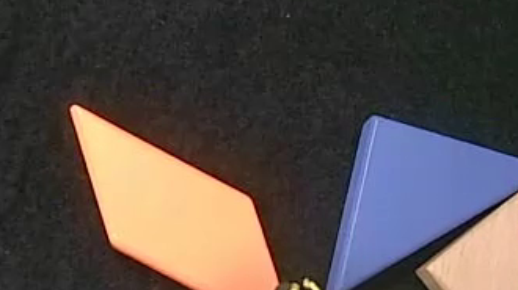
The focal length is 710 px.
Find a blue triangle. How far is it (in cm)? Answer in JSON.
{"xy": [416, 195], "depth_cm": 17.4}
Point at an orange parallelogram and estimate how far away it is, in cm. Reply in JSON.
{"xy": [181, 218], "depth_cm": 17.1}
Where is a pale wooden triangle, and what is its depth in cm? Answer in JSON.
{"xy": [488, 281], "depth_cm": 17.3}
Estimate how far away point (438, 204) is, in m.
0.17
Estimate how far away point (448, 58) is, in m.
0.19
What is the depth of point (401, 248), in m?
0.17
